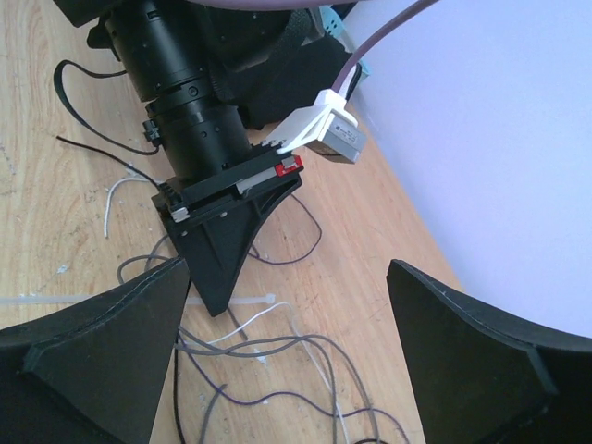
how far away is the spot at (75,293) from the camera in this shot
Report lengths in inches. 9.7
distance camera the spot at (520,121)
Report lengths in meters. 0.587
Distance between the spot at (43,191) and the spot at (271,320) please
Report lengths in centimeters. 21.3
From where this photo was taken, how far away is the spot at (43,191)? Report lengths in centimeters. 27.0
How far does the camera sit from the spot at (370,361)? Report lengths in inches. 15.5
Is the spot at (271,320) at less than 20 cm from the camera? no
